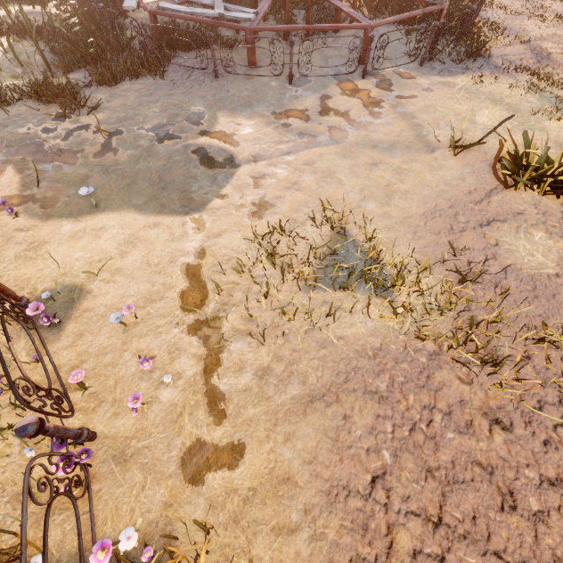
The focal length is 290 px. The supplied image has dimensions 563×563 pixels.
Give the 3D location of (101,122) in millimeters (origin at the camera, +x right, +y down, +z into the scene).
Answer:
(-4028, -3571, 6428)

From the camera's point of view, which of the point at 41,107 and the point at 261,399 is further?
the point at 41,107

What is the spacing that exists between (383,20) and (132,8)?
273 inches

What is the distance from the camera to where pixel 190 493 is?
2.75 m

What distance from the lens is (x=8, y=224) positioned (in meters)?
4.69

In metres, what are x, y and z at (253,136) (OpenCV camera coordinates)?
(-0.60, -3.11, 6.14)

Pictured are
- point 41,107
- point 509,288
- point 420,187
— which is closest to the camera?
point 509,288

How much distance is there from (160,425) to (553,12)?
16.5 meters

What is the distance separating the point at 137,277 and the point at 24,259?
1.78 metres

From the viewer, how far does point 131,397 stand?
293 centimetres

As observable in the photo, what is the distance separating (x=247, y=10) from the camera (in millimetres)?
7816

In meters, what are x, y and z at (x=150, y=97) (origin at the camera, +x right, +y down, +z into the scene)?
(-3.22, -4.55, 7.08)

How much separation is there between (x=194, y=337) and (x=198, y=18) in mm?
8807

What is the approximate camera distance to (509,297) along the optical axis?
12.8 feet

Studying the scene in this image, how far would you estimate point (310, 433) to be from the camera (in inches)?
121

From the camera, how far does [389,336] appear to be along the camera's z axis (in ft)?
12.0

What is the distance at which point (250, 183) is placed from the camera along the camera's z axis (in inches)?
209

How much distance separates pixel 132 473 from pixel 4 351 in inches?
90.6

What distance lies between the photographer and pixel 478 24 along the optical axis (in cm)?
857

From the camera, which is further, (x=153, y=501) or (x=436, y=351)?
(x=436, y=351)

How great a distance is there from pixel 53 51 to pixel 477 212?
40.1ft

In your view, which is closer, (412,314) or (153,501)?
(153,501)

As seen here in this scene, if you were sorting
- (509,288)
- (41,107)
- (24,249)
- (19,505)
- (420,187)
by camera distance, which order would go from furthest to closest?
(41,107) → (420,187) → (24,249) → (509,288) → (19,505)
